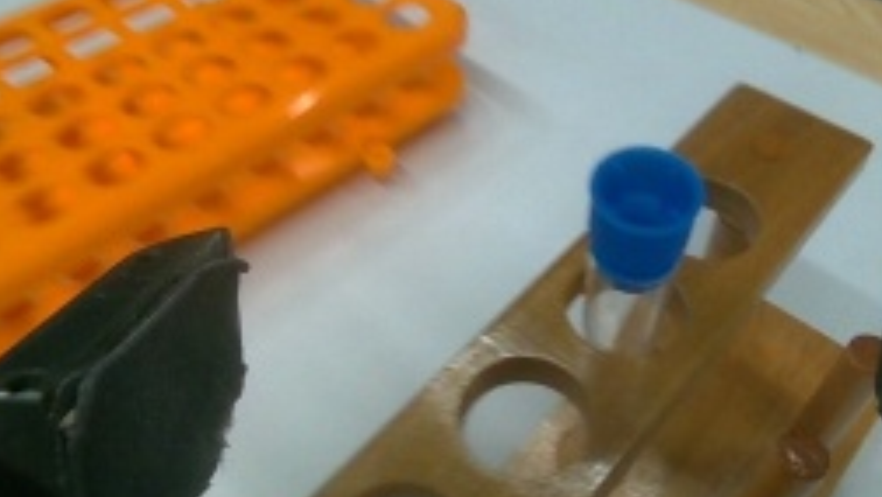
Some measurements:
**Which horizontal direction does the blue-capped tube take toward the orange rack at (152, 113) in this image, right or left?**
Left

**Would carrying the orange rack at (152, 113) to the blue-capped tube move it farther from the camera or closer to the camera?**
Closer

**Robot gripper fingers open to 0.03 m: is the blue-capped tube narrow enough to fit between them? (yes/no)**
Yes

